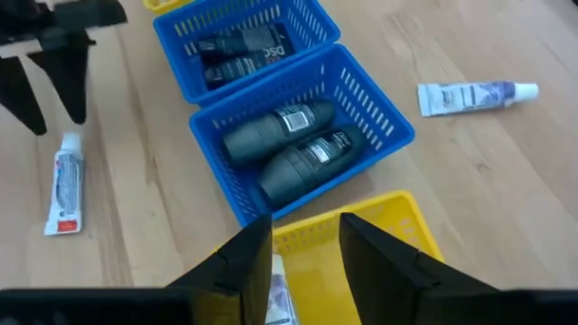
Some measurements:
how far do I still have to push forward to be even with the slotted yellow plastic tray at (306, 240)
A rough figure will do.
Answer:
Roughly 12 cm
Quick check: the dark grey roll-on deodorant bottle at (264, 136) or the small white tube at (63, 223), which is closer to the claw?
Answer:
The dark grey roll-on deodorant bottle
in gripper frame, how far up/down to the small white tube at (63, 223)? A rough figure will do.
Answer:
9 cm down
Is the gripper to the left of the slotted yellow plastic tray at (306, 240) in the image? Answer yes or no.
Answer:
Yes
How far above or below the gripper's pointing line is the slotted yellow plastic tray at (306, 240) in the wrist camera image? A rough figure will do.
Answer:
8 cm down
